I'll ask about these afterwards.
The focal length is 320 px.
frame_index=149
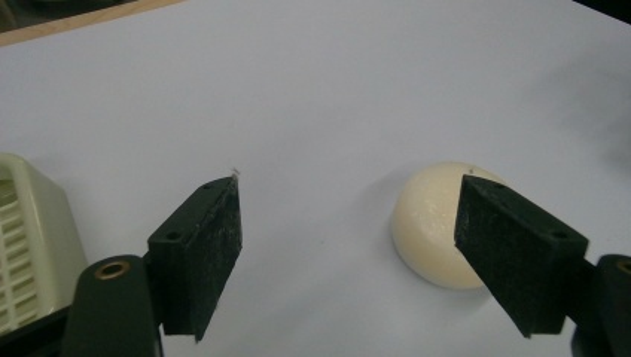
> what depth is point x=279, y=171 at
8.5 inches
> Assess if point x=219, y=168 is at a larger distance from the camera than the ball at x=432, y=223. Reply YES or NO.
YES
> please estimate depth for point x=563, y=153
9.2 inches
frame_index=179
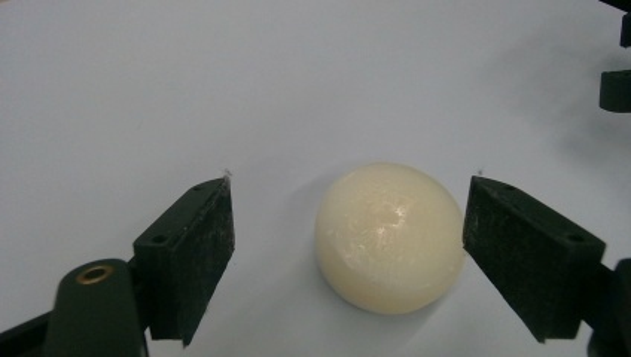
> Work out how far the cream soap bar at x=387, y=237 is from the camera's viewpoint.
5.1 inches
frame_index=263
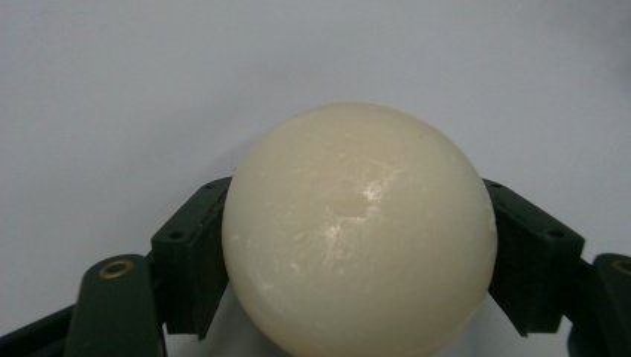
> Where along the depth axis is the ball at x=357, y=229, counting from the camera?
2.5 inches
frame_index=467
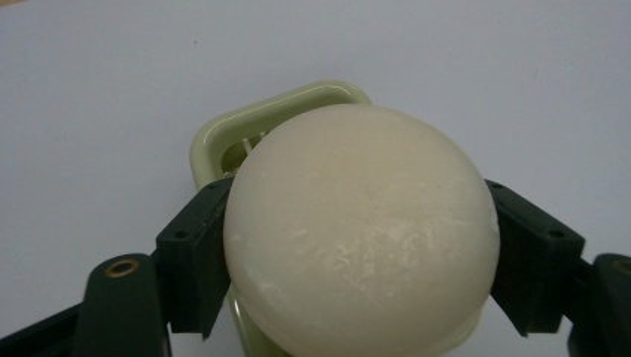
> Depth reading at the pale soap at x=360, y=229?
2.6 inches
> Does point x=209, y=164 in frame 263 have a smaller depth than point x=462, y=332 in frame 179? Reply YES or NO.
YES
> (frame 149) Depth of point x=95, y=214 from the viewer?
7.6 inches
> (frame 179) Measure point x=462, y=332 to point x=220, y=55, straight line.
9.3 inches
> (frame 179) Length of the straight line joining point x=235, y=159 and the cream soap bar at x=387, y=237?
4.1 inches
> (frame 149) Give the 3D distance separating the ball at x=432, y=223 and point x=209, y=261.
4.5 inches
